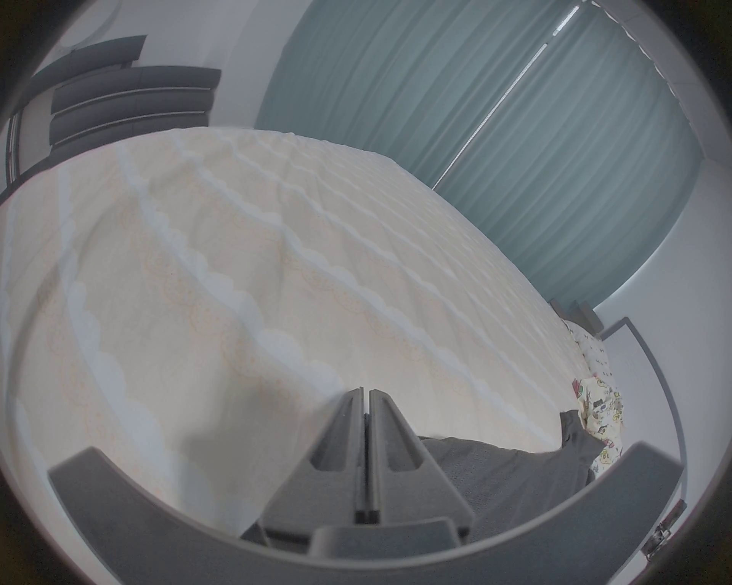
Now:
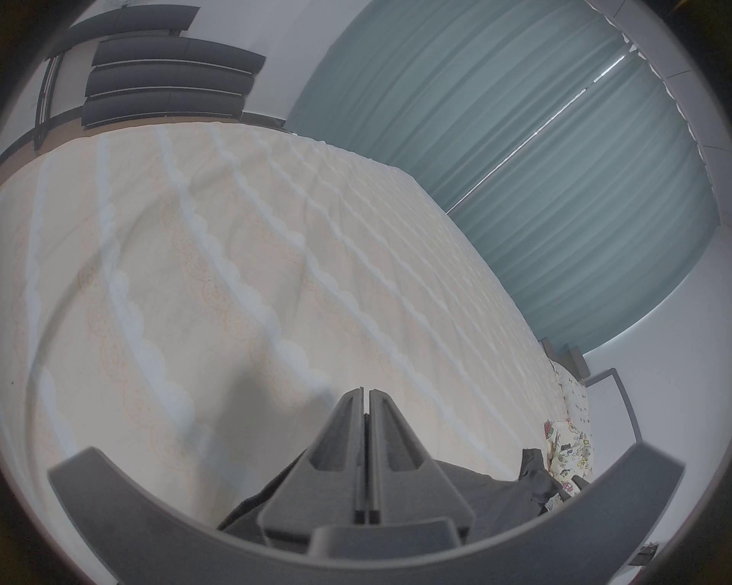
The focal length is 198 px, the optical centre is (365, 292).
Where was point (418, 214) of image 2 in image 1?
[403, 190]
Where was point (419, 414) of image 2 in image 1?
[451, 395]
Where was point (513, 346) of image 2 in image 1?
[526, 308]
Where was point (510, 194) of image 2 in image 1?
[492, 159]
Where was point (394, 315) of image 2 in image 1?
[399, 287]
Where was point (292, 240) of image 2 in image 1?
[267, 221]
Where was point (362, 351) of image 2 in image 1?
[369, 330]
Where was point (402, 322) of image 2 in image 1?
[410, 293]
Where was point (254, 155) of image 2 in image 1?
[218, 150]
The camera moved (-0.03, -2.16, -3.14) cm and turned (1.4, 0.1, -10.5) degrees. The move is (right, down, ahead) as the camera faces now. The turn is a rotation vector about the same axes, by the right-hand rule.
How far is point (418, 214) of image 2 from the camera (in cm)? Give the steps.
In image 1: (403, 190)
Lens distortion: too large to triangulate
Estimated depth ~ 58.8 cm
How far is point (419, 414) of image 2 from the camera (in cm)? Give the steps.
In image 1: (451, 395)
Lens distortion: too large to triangulate
Estimated depth ~ 17.1 cm
